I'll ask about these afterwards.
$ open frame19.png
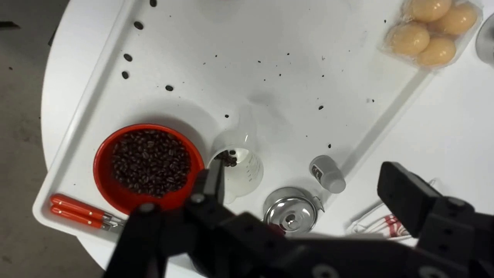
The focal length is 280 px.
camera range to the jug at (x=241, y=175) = 49.9 cm
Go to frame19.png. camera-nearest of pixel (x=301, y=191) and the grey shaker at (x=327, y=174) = The grey shaker at (x=327, y=174)
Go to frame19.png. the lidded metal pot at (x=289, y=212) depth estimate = 49.2 cm
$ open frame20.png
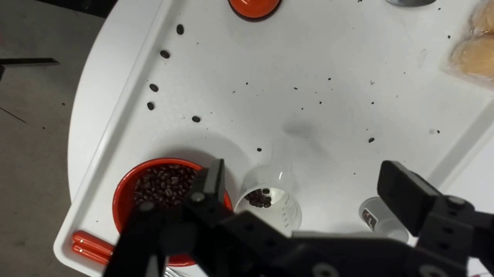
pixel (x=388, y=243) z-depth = 9.8 cm
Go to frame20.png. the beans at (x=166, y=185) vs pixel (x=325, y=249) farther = The beans at (x=166, y=185)
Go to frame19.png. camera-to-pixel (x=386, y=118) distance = 49.4 cm
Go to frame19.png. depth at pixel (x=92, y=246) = 52.7 cm
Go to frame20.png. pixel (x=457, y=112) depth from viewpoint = 39.2 cm
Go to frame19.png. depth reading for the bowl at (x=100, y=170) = 41.6 cm
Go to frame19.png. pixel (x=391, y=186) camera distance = 14.5 cm
